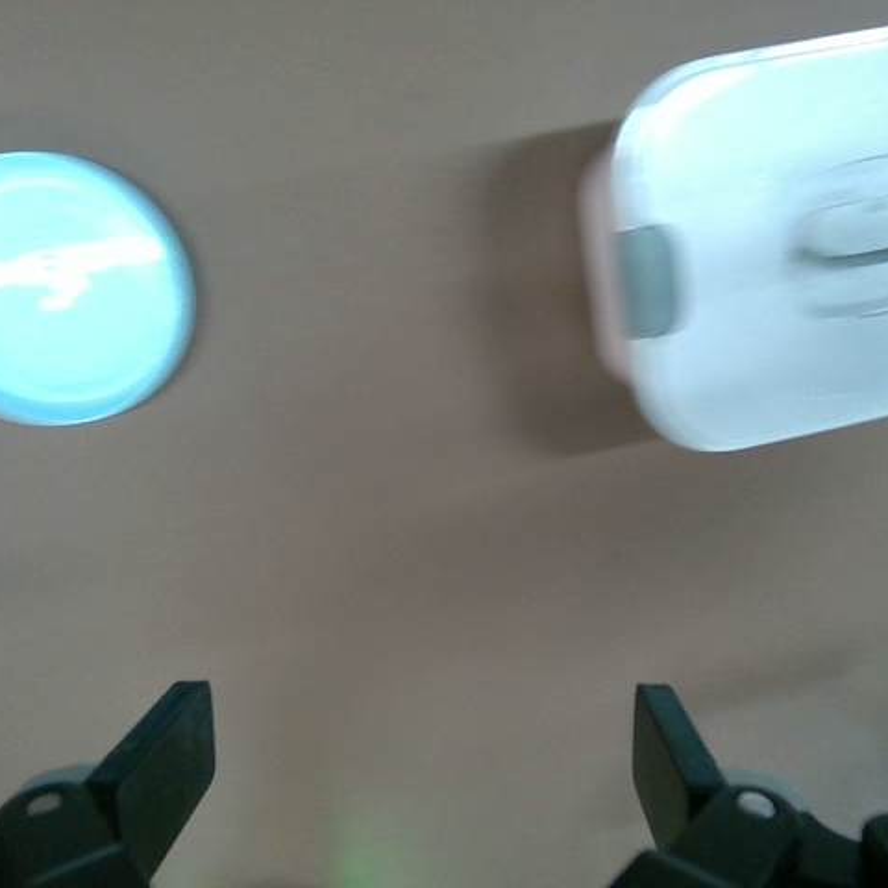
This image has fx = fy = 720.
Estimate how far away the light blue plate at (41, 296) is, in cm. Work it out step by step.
True size ~ 18.6 cm
Edge pixels: (39, 154), (39, 424)
Apparent size = 424 - 154 = 270 px
Distance from the camera = focal length * true size / apparent size = 720 * 18.6 / 270 = 49.6 cm
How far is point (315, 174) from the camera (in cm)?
52.3
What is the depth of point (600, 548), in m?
0.64
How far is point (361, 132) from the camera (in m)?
0.52
